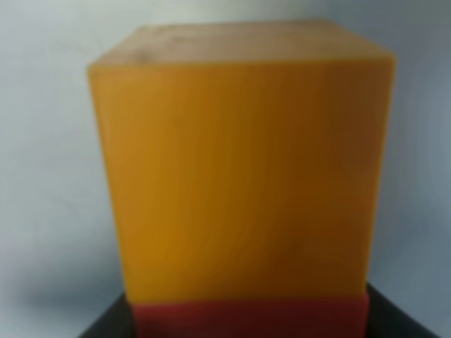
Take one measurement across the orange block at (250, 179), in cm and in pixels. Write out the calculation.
True size: about 4.6 cm
Edges: (108, 179), (378, 179)
Apparent size = 378 - 108 = 270 px
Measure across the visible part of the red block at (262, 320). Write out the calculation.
True size: about 4.6 cm
Edges: (136, 325), (366, 316)
Apparent size = sqrt((366 - 136)^2 + (325 - 316)^2) = 230 px
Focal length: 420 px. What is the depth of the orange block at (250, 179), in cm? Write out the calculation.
Distance from the camera = focal length * true size / apparent size = 420 * 4.6 / 270 = 7.2 cm
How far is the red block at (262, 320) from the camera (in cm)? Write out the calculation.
Distance from the camera = focal length * true size / apparent size = 420 * 4.6 / 230 = 8.4 cm
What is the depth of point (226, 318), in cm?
8.6
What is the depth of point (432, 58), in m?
0.10
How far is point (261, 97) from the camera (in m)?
0.07
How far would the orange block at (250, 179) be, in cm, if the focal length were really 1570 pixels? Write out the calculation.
Distance from the camera = focal length * true size / apparent size = 1570 * 4.6 / 270 = 26.7 cm
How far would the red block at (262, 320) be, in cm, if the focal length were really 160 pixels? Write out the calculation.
Distance from the camera = focal length * true size / apparent size = 160 * 4.6 / 230 = 3.2 cm
